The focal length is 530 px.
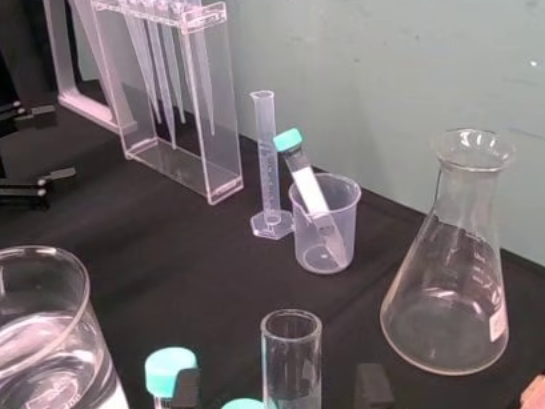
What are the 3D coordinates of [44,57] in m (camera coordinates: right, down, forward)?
(-0.398, -0.256, 0.895)

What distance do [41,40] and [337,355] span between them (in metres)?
0.782

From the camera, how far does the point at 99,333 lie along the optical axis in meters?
0.287

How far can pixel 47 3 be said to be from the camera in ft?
2.122

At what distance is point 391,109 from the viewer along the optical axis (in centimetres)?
80.9

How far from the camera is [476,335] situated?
33.7 cm

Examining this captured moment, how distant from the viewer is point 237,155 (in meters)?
0.536

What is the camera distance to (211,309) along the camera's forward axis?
416 mm

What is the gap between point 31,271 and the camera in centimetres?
29.6

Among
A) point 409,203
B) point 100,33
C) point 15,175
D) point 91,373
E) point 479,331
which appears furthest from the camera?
point 409,203

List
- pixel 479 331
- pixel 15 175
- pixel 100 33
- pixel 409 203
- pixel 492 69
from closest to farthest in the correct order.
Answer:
pixel 479 331
pixel 100 33
pixel 15 175
pixel 492 69
pixel 409 203

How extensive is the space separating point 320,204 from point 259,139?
8.1 cm

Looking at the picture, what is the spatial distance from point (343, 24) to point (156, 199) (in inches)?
17.22

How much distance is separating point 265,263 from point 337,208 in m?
0.079

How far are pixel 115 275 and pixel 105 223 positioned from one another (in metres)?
0.083

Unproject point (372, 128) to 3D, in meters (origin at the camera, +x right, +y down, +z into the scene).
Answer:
(0.160, -0.123, 0.854)

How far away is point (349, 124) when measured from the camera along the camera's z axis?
88.7cm

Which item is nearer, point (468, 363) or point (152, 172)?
point (468, 363)

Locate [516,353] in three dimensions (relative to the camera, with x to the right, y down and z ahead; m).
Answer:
(0.166, 0.102, 0.364)

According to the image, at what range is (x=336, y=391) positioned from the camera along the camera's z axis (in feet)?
1.149

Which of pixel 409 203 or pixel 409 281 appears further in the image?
pixel 409 203

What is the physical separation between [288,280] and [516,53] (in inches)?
16.46

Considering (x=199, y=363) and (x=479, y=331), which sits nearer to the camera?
(x=479, y=331)
